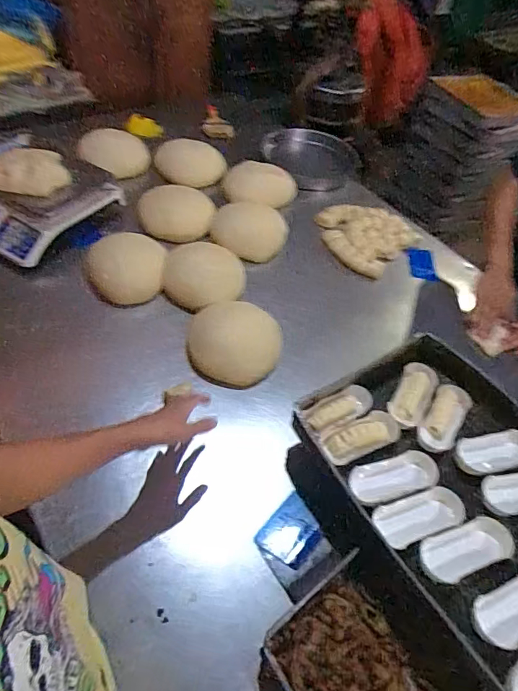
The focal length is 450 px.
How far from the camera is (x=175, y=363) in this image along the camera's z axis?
3.176 feet

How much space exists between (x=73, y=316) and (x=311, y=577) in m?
0.732

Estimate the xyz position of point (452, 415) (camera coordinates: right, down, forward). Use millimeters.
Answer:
(357, 130, 830)

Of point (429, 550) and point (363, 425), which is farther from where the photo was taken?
point (363, 425)

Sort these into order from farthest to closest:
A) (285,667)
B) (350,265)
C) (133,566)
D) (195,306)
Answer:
(350,265) > (195,306) > (133,566) > (285,667)

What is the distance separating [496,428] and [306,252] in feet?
2.117

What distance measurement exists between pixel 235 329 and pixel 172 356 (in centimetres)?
15.1

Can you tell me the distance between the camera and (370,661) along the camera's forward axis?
62.7 cm

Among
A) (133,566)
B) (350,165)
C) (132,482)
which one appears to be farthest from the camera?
(350,165)

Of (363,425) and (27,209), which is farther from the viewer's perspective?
(27,209)

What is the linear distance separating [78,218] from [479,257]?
1.043 metres

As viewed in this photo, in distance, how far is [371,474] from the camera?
74.7cm

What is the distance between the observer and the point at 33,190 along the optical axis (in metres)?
1.102

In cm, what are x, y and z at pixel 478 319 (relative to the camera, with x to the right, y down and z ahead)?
(55.2, -6.4, 113.1)

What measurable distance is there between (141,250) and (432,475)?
2.581 feet

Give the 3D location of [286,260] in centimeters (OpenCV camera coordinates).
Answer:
(7.1, -22.3, 118.5)

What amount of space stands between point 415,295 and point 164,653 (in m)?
0.943

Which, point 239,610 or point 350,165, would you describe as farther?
point 350,165

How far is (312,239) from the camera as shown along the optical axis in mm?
1250

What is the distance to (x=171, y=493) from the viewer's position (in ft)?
2.521

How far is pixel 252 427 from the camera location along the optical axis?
836 millimetres

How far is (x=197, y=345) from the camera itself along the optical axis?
986 mm

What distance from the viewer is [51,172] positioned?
1.117 metres
